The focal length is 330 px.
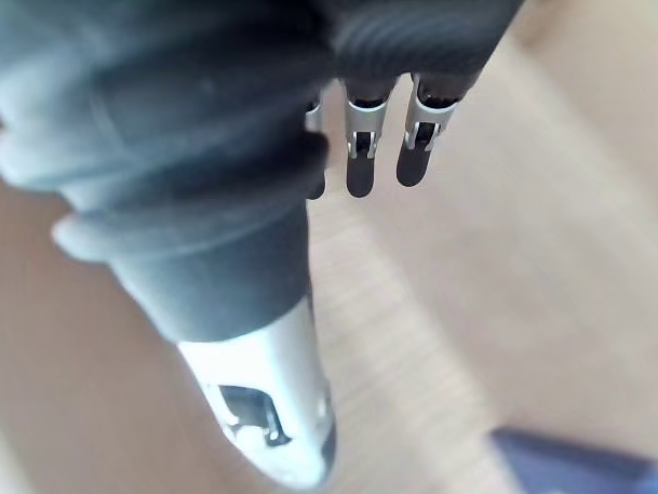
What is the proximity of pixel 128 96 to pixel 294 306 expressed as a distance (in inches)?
1.80

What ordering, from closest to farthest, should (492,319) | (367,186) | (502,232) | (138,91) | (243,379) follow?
(138,91) → (243,379) → (367,186) → (502,232) → (492,319)

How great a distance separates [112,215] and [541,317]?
15.70 inches

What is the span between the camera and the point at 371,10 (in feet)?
0.176

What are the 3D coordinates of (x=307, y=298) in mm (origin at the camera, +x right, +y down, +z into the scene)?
(-5, 12, 75)

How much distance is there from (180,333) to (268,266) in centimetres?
2.5

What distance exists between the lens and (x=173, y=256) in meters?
0.057

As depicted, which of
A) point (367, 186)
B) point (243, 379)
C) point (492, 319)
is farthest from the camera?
point (492, 319)

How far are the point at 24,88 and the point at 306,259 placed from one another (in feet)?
0.174

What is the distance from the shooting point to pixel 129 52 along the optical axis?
4.7 centimetres

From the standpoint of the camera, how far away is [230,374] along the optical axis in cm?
7.2

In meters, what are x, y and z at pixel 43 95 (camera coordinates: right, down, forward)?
(-0.043, -0.023, 0.049)

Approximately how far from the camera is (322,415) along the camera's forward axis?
97 millimetres

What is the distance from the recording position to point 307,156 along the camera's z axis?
0.056 m

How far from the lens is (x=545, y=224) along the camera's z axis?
30.4cm

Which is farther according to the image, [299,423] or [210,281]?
[299,423]

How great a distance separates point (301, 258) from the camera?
70 millimetres

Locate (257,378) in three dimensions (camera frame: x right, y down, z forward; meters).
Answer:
(-0.016, 0.030, 0.073)

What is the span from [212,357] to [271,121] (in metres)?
0.049

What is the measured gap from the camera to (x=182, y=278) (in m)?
0.060

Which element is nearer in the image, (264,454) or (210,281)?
(210,281)

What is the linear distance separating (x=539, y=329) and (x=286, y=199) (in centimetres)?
38.9

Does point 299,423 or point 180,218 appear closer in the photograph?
point 180,218
